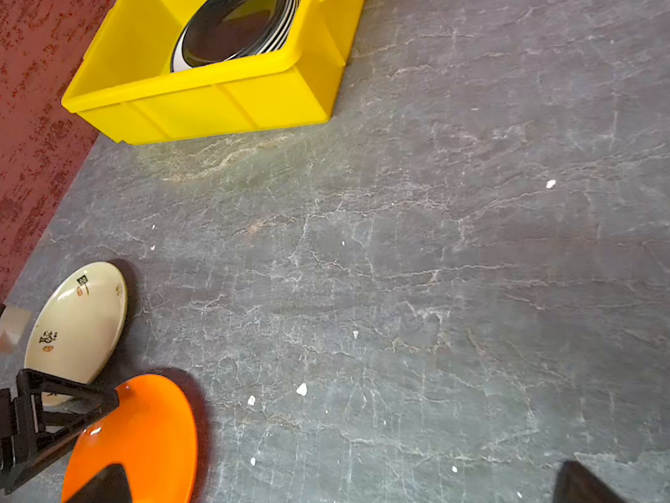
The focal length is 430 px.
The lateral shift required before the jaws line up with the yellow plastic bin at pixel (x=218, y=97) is 0.12 m left.
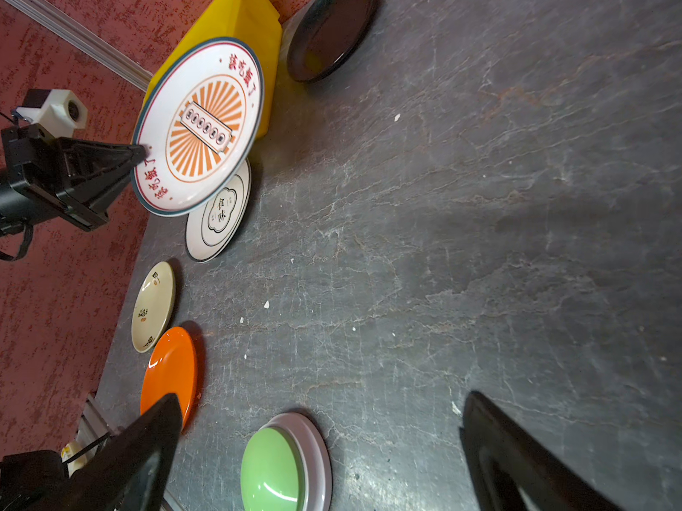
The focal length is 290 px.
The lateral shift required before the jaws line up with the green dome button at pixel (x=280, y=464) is 0.03 m left.
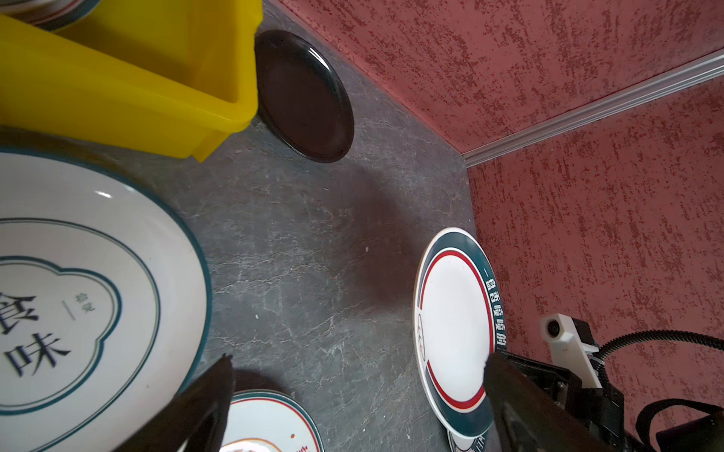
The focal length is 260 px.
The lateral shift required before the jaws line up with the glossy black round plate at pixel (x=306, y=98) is 0.06 m left.
